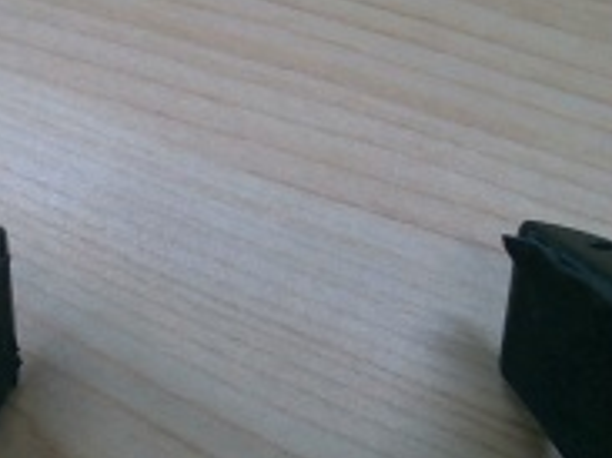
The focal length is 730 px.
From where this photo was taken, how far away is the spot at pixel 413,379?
Around 10.9 centimetres

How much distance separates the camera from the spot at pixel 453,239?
Around 12.1 centimetres

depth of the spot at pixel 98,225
Around 11.4 centimetres

